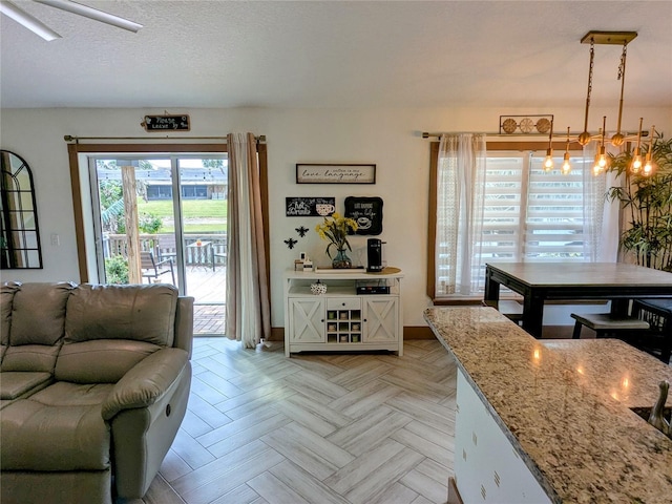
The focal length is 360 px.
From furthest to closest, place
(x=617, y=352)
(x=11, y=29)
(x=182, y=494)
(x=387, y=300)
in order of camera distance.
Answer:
(x=387, y=300) > (x=11, y=29) > (x=182, y=494) > (x=617, y=352)

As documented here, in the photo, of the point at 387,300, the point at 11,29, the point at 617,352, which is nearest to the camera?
the point at 617,352

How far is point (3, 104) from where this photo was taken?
3.54 metres

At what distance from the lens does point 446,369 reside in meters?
3.24

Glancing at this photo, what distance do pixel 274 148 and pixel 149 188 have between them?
4.71 feet

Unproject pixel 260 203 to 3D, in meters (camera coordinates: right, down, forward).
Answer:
(-0.76, -0.49, 3.67)

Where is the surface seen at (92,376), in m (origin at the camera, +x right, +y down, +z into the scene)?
(-1.39, 0.71, 2.08)

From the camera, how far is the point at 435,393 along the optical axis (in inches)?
111

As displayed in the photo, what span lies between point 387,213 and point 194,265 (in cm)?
219

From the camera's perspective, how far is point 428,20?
82.4 inches

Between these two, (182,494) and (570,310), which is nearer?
(182,494)

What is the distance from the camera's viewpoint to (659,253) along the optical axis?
373 centimetres

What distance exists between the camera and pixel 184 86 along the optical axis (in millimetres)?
3064

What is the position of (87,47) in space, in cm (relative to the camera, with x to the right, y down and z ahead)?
(-165, -136, 243)

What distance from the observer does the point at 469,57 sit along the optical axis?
8.35 ft

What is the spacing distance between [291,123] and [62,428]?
3014 mm

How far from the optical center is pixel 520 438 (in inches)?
31.0

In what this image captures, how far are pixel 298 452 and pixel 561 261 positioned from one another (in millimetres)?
2906

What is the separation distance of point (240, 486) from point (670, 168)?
4682 mm

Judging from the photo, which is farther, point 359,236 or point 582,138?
point 359,236

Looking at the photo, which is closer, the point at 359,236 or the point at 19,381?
the point at 19,381

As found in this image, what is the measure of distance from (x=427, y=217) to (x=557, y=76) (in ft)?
5.20

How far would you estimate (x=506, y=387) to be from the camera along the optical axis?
1.00m
